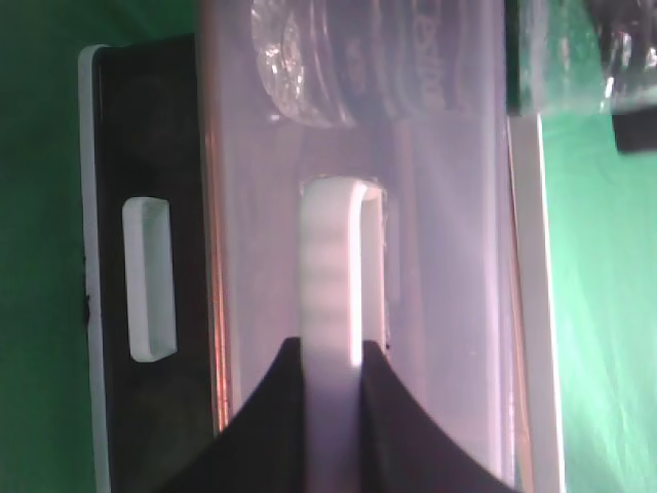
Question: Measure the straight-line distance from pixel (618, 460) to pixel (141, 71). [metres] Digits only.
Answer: 0.52

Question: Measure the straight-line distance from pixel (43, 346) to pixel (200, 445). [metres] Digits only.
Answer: 0.11

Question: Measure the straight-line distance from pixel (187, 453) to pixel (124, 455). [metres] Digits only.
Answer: 0.05

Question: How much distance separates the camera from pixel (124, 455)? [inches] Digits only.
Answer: 13

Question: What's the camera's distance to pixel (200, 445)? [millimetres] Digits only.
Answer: 323

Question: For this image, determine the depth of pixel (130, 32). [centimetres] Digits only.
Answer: 43

